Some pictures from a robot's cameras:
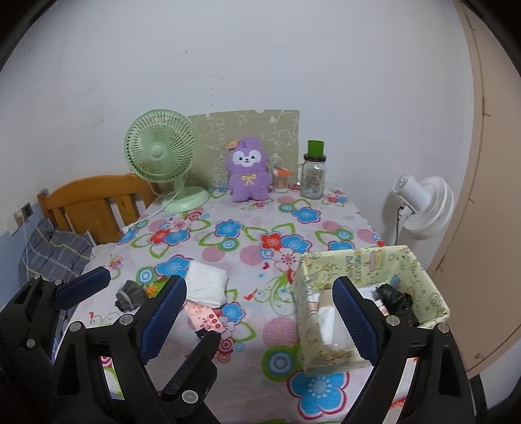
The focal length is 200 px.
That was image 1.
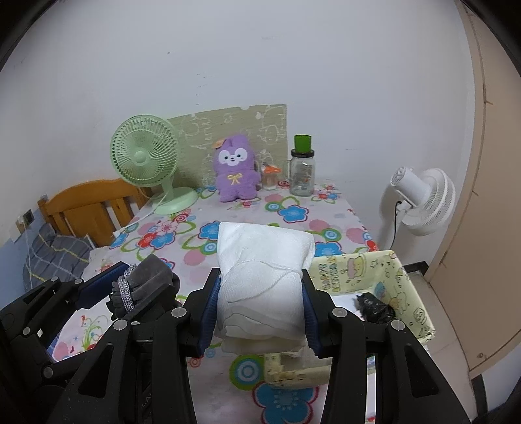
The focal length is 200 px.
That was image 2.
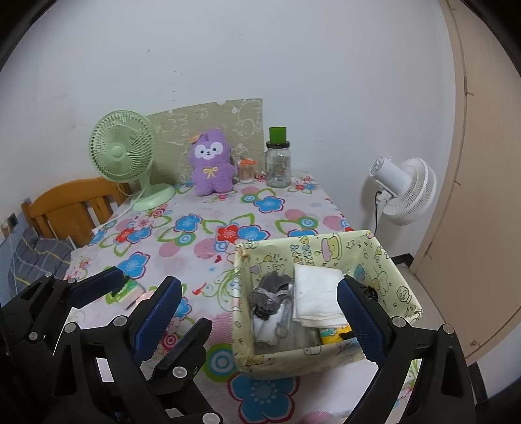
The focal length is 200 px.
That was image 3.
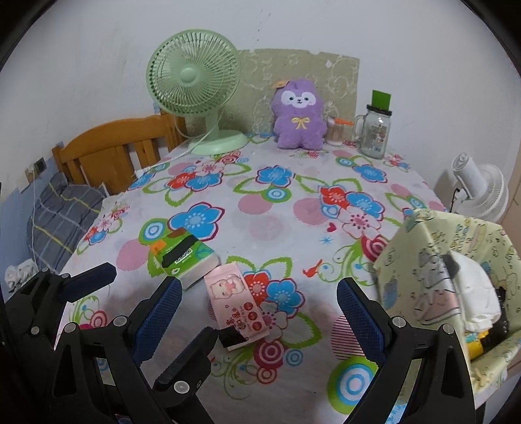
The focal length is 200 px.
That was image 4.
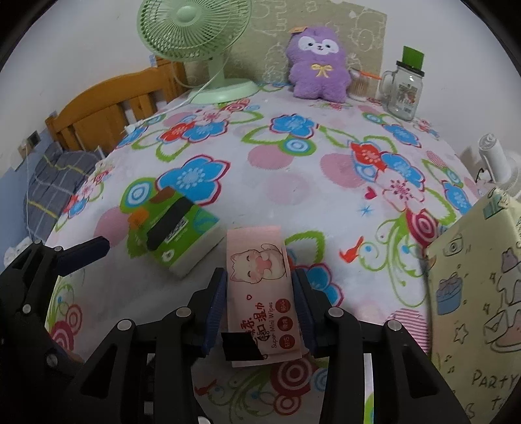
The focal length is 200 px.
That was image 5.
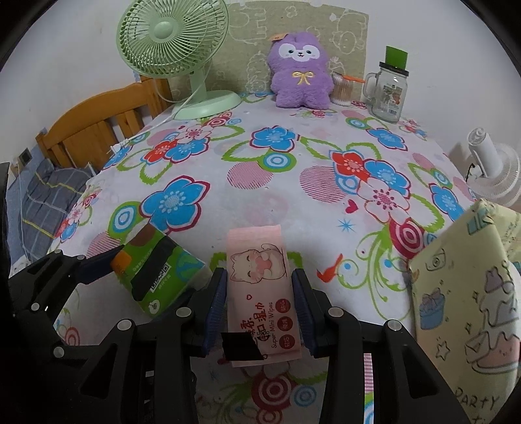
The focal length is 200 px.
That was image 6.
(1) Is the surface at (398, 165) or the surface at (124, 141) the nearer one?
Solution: The surface at (398, 165)
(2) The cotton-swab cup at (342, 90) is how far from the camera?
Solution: About 36.7 cm
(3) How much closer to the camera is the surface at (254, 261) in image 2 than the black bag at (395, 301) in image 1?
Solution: 13.5 cm
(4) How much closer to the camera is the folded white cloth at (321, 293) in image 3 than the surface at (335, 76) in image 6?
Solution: 13.9 cm
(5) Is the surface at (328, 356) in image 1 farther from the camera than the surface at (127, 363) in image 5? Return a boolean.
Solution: True
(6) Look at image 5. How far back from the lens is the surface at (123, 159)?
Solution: About 25.6 cm
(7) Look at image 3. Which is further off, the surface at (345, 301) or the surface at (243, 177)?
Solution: The surface at (243, 177)
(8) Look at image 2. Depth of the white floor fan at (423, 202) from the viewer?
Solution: About 55.7 cm
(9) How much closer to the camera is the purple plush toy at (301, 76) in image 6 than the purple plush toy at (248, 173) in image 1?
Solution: 28.4 cm
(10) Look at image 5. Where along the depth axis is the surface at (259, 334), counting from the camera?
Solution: About 9.9 cm
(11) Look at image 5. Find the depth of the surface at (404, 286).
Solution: About 12.5 cm
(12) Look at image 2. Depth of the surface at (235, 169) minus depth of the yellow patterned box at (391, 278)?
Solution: About 35.1 cm
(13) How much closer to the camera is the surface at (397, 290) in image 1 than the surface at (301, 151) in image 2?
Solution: 27.8 cm
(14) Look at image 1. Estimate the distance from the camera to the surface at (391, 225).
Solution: About 87.2 cm
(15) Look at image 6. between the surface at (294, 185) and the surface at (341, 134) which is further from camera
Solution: The surface at (341, 134)
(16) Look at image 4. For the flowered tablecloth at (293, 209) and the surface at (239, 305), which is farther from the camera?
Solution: The flowered tablecloth at (293, 209)
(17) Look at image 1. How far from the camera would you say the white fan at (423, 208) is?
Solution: About 59.7 cm
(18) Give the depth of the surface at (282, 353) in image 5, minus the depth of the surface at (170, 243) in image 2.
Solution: -37.8 cm
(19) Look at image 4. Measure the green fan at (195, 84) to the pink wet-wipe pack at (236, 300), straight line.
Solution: About 40.3 cm
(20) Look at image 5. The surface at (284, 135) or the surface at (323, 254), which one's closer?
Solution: The surface at (323, 254)
